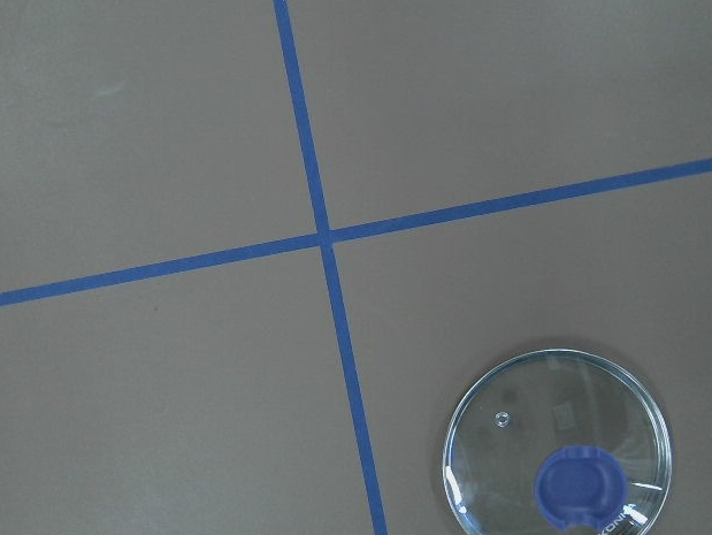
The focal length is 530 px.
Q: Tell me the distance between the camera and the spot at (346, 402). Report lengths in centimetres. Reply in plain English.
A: Roughly 41.6 centimetres.
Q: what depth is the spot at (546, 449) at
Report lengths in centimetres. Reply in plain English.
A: Its depth is about 40.9 centimetres.
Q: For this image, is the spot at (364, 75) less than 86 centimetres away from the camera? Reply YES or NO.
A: YES
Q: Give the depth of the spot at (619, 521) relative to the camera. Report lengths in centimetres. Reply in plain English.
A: It's about 40.4 centimetres away.
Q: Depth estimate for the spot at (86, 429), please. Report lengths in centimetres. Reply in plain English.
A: Approximately 41.8 centimetres.
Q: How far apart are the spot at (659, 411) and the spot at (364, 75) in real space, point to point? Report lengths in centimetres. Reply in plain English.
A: The distance is about 34.4 centimetres.
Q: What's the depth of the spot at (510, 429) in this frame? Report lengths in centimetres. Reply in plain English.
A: Estimated at 41.0 centimetres.
